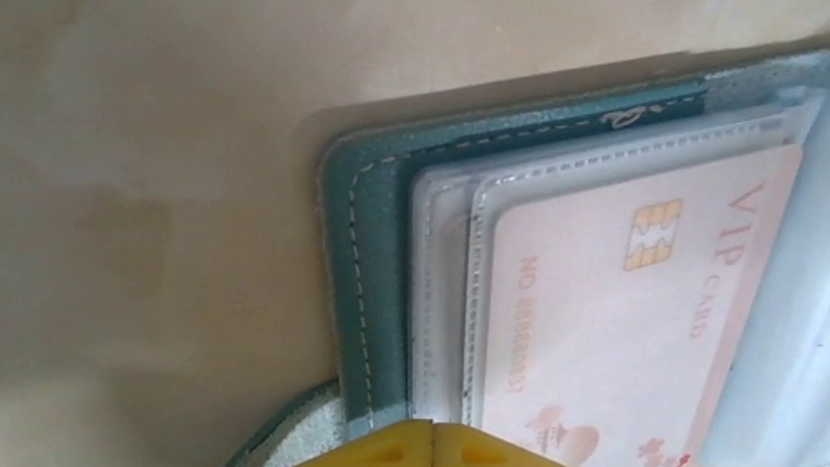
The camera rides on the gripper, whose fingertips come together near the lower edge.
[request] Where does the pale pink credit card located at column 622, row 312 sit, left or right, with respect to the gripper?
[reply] right
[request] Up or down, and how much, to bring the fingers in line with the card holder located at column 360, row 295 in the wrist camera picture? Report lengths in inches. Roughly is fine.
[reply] 1 up
